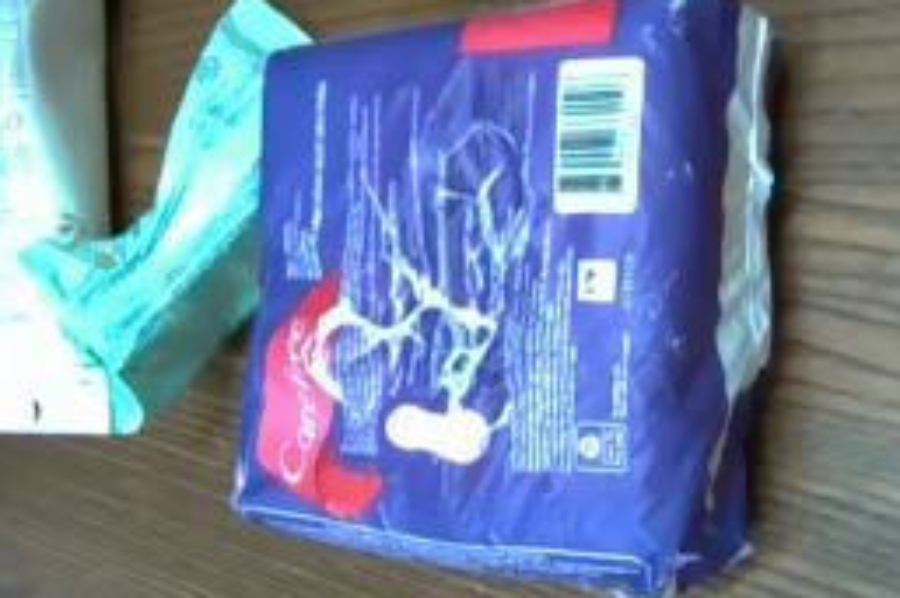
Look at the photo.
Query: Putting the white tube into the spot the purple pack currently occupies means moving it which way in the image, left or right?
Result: right
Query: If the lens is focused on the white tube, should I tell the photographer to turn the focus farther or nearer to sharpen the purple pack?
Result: nearer
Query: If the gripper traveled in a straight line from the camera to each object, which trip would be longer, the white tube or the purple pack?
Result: the white tube
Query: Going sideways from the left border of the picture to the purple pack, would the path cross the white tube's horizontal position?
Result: yes
